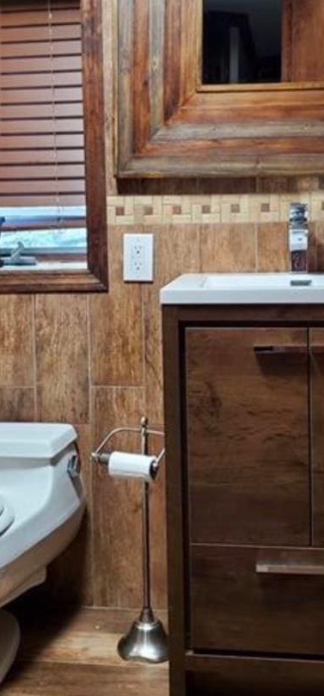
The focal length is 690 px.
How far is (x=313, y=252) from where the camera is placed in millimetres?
1797

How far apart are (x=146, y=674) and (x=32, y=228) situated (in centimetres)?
121

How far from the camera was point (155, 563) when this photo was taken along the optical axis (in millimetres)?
1956

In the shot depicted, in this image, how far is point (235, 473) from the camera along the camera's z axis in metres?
1.50

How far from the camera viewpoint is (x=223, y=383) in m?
1.47

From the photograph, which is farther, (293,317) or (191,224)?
(191,224)

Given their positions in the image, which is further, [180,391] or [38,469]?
[38,469]

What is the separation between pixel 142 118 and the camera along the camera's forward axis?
1746mm

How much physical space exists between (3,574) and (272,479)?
60cm

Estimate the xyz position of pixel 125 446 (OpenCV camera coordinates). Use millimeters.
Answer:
(-99, 266, 1926)

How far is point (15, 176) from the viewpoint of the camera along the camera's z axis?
78.7 inches

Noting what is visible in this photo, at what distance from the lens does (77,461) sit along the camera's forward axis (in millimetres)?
1913

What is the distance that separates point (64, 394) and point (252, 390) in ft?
2.14

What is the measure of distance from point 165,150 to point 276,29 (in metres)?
0.41

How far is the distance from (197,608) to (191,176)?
1024mm

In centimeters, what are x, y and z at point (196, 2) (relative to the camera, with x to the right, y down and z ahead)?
(9, -88, 168)

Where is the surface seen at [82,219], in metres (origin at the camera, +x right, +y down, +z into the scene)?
(-0.23, -0.37, 1.97)

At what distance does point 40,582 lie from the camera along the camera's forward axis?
5.84ft

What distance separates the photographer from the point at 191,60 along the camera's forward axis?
1710 millimetres

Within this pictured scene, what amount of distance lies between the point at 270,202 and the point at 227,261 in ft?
0.62
